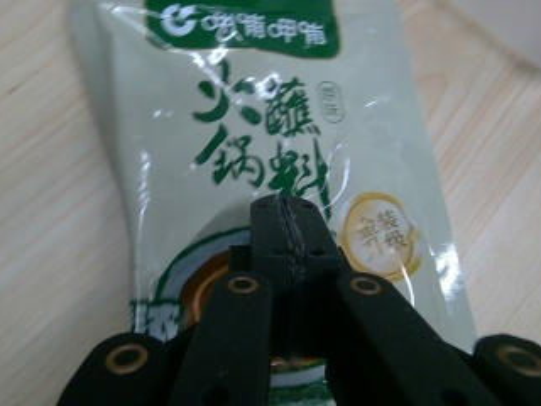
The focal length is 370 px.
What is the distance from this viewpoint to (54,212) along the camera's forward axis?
117mm

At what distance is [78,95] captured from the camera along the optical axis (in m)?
0.129

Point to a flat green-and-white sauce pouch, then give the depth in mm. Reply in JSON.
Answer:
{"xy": [254, 127], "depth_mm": 126}

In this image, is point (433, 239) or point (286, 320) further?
point (433, 239)

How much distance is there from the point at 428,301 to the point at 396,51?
0.099 meters

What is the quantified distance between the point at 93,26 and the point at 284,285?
11.5 cm

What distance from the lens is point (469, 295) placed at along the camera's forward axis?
132 millimetres

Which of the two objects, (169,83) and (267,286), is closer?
(267,286)

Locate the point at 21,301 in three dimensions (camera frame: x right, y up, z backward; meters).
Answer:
(-0.078, -0.031, -0.109)

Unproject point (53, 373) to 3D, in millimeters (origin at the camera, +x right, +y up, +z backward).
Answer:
(-65, -51, -106)

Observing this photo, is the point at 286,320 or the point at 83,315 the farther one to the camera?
the point at 83,315

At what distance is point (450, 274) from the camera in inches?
5.12

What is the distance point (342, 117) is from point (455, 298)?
0.245 feet

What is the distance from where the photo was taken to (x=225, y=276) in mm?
75

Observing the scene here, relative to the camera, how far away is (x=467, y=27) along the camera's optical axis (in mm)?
162

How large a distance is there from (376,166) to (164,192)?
2.96 inches

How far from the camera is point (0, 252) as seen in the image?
112mm

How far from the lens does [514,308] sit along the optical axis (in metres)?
0.133
